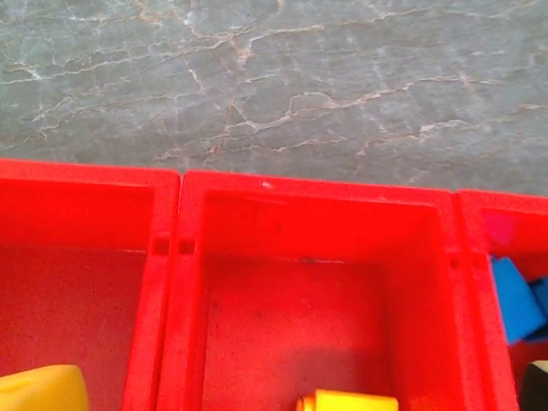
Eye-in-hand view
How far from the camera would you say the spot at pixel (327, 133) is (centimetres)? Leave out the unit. 30.2
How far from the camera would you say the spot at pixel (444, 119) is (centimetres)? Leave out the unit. 31.8
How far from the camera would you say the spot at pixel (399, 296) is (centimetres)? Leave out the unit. 22.9
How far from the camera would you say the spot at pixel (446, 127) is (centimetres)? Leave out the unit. 31.5
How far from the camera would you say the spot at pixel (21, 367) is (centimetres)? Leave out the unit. 22.1
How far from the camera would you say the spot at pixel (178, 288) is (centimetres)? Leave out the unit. 16.9
